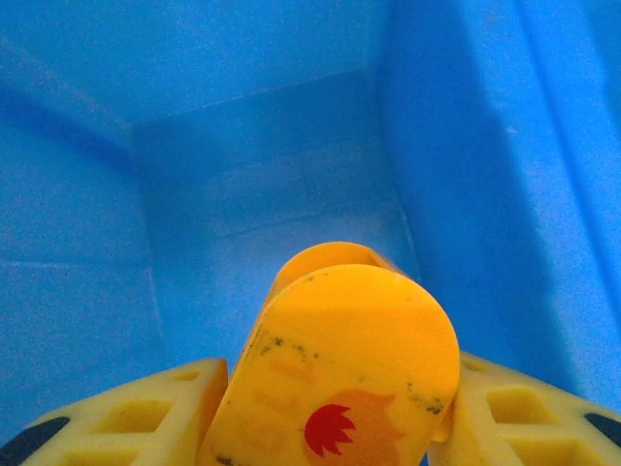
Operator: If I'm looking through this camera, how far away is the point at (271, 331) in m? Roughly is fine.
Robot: 0.07m.
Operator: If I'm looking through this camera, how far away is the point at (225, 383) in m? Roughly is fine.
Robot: 0.09m.
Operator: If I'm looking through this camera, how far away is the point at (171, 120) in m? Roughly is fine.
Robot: 0.19m.
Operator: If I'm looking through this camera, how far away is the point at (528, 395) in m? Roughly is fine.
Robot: 0.07m.
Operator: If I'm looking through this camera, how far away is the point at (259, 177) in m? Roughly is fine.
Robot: 0.19m.
